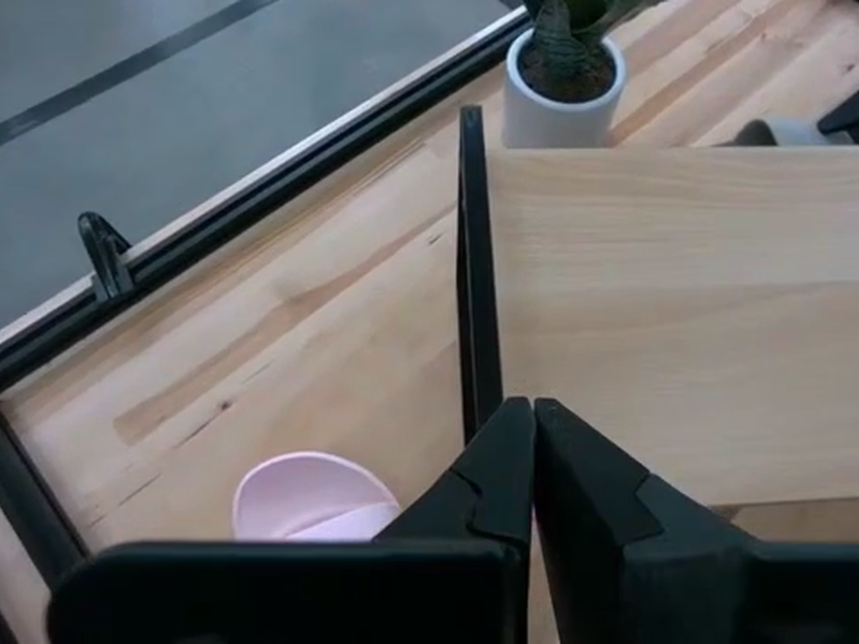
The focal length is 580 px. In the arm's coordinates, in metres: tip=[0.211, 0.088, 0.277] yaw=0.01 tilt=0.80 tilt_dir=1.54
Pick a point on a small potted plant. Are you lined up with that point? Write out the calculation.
Small potted plant: pixel (566, 61)
Where the gripper would land, going straight down: (487, 551)
Error right in the picture ≈ 0.054 m
Error up in the picture ≈ 0.331 m
Picture right, in the arm's axes = (cos(yaw), sin(yaw)) = (cos(0.01), sin(0.01)) = (1.000, 0.010)
Picture up, in the arm's axes = (-sin(yaw), cos(yaw)) = (-0.010, 1.000)
Move = error right × picture right + error up × picture up = 0.054 × (1.000, 0.010) + 0.331 × (-0.010, 1.000) = (0.051, 0.332) m
New position = tip + move = (0.211, 0.088) + (0.051, 0.332) = (0.262, 0.420) m
Length of the move = √(0.051² + 0.332²) = 0.336 m
Lined up (within 0.02 m)? 0.336 ≥ 0.02, so no
